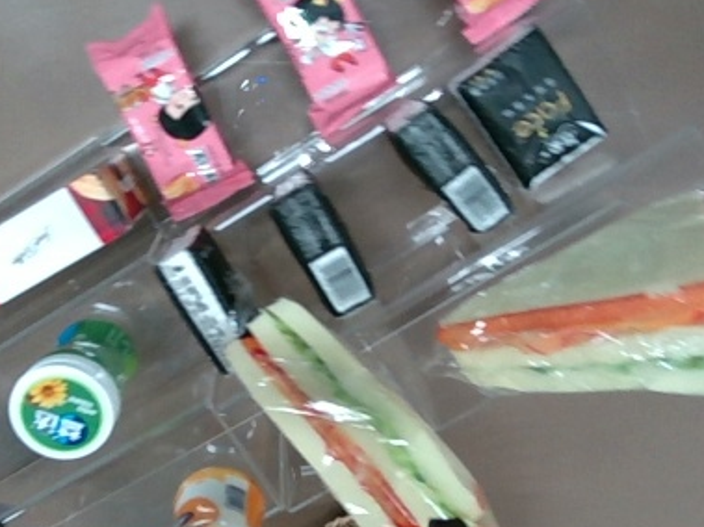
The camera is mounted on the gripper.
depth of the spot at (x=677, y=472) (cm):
59.8
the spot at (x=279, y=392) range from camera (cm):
34.9
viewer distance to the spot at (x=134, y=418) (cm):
52.8
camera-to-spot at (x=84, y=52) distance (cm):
47.7
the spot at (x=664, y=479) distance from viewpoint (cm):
59.9
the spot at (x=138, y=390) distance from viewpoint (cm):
52.1
